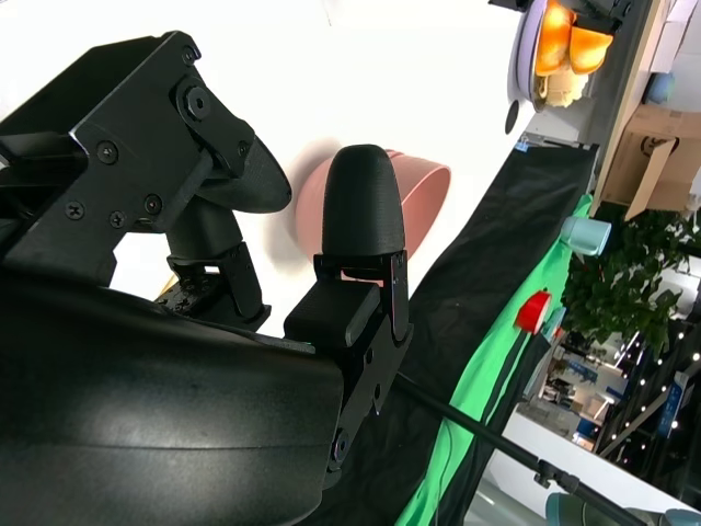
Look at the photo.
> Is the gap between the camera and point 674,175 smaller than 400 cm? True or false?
True
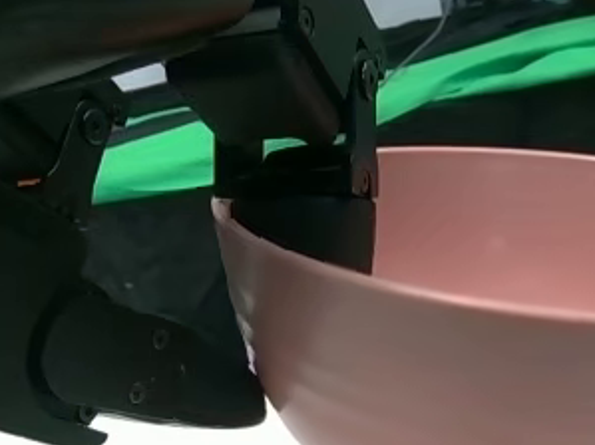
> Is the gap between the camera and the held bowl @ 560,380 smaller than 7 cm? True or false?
False
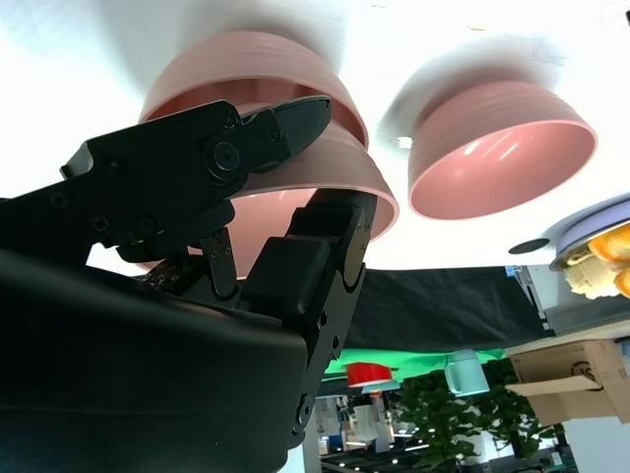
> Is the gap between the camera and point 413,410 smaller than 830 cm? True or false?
True
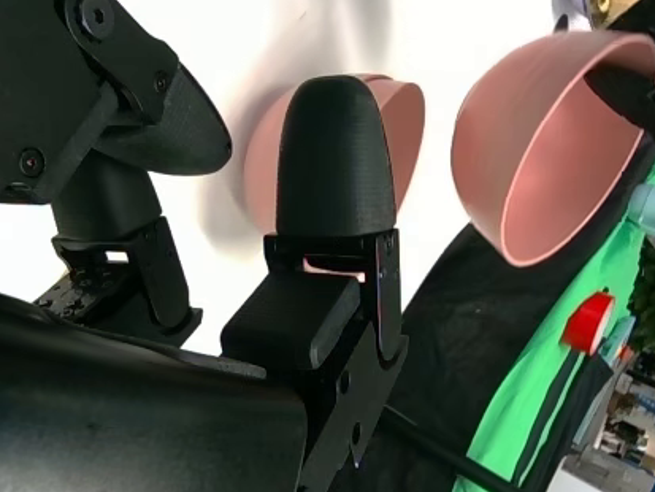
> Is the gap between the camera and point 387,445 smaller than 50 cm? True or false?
False
